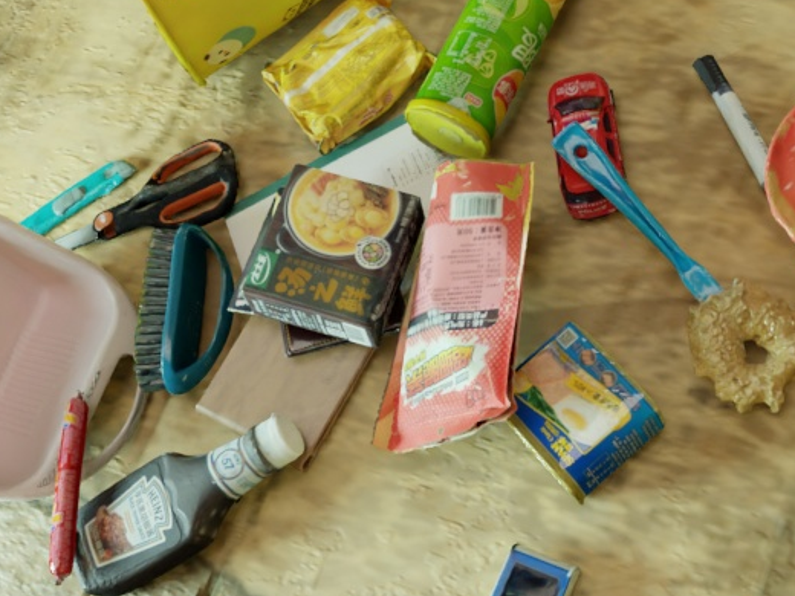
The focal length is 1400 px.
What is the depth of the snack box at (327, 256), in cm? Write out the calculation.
Opposite edges: (367, 181), (320, 338)
Real size across the view ≈ 12.3 cm
Size in pixels = sqrt((367 - 320)^2 + (338 - 181)^2) = 164 px
Distance = focal length * real size / size in pixels = 1400 * 12.3 / 164 = 105.0 cm
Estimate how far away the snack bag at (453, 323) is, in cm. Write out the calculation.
Opposite edges: (503, 162), (434, 446)
Real size across the view ≈ 20.7 cm
Size in pixels = sqrt((503 - 434)^2 + (446 - 162)^2) = 292 px
Distance = focal length * real size / size in pixels = 1400 * 20.7 / 292 = 99.2 cm
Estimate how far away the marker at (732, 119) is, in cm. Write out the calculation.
Opposite edges: (697, 58), (765, 180)
Real size across the view ≈ 10.3 cm
Size in pixels = sqrt((765 - 697)^2 + (180 - 58)^2) = 140 px
Distance = focal length * real size / size in pixels = 1400 * 10.3 / 140 = 103.0 cm
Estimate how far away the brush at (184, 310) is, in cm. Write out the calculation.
Opposite edges: (198, 226), (173, 395)
Real size across the view ≈ 13.6 cm
Size in pixels = sqrt((198 - 173)^2 + (395 - 226)^2) = 171 px
Distance = focal length * real size / size in pixels = 1400 * 13.6 / 171 = 111.3 cm
